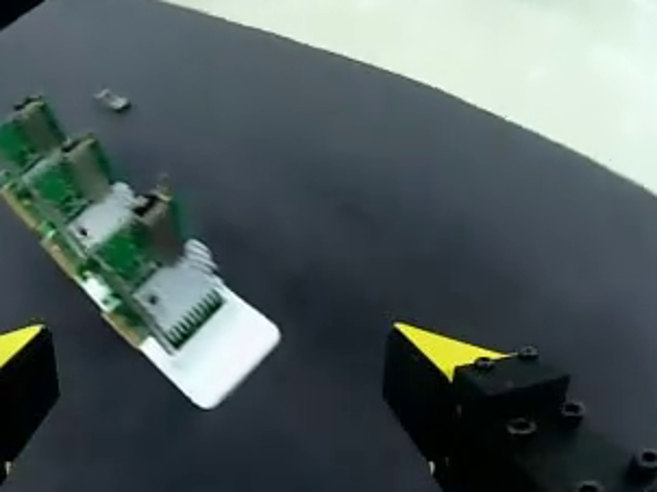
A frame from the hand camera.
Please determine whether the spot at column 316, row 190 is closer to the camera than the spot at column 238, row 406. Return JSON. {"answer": false}
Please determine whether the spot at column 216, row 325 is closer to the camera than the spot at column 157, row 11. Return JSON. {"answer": true}
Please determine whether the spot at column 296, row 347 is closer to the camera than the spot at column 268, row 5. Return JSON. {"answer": true}
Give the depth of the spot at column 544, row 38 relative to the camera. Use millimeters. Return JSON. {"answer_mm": 1820}
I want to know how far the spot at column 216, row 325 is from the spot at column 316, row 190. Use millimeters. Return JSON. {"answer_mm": 144}
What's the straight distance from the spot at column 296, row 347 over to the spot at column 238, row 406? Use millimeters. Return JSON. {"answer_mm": 58}
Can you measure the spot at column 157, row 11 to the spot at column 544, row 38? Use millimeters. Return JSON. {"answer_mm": 1877}
